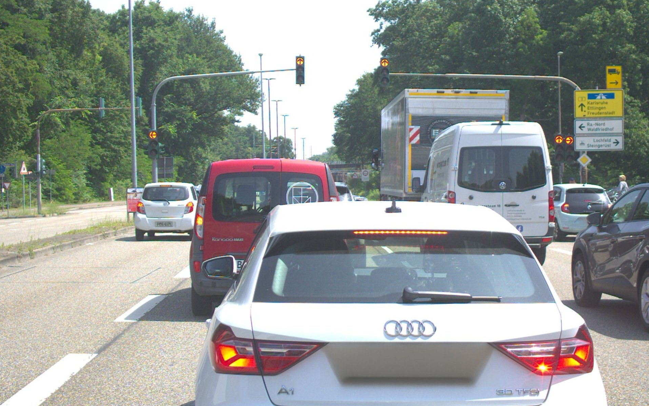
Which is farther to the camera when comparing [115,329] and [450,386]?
[115,329]

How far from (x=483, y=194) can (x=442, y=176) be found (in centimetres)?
326

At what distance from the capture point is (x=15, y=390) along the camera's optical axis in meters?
8.48

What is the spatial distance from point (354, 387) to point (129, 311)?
953 cm

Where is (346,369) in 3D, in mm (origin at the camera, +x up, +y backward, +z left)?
(-628, -4430, -82)

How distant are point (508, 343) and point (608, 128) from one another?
42.5m

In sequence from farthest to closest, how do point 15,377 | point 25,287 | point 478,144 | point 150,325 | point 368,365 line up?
point 478,144, point 25,287, point 150,325, point 15,377, point 368,365

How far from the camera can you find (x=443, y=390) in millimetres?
4521

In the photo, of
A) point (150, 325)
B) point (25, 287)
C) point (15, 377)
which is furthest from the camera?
point (25, 287)

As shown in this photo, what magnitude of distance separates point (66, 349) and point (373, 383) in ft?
22.1

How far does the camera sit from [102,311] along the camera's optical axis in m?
13.9

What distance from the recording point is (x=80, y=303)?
1456 centimetres

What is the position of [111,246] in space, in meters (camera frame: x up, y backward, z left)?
(-0.99, -27.17, 4.96)

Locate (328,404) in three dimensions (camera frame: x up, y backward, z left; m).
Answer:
(-0.76, -4.45, -0.01)

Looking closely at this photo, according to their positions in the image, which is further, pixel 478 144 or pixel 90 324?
pixel 478 144

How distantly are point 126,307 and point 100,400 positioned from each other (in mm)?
6084

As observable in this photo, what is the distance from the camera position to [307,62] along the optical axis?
47.2 meters

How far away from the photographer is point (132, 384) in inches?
347

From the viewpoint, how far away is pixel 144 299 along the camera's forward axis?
15.2 metres

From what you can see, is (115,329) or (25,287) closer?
(115,329)

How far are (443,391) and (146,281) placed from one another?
1381 cm

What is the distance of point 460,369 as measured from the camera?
14.7ft

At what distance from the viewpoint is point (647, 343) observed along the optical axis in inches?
446
